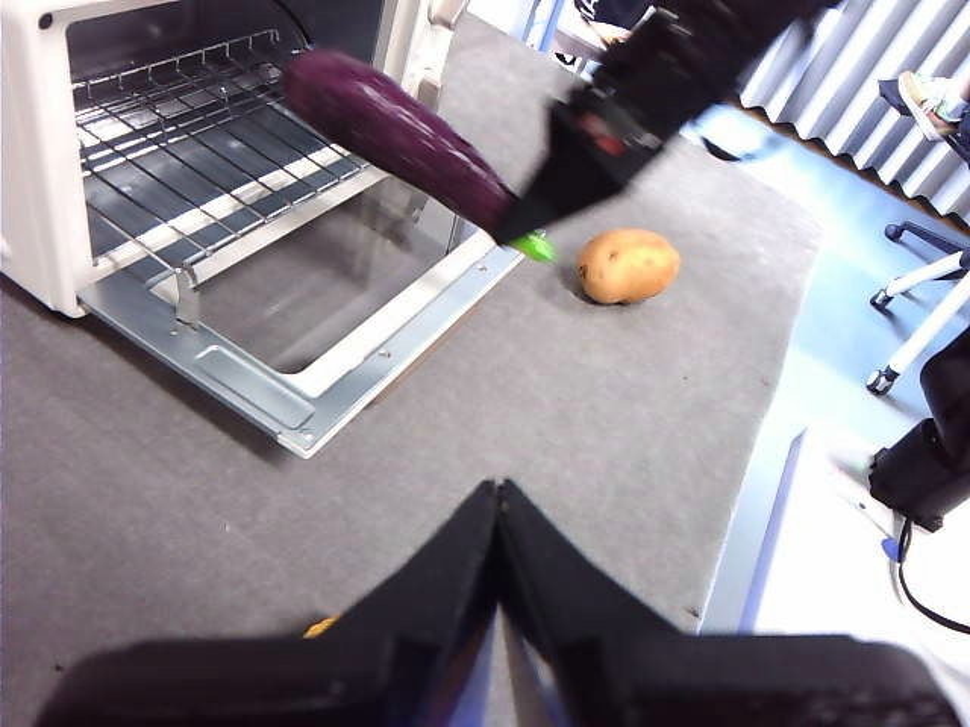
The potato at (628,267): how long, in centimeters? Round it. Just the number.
9
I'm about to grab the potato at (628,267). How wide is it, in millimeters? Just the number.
63
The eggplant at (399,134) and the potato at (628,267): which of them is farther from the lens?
potato
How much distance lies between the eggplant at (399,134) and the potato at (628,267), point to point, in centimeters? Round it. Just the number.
27
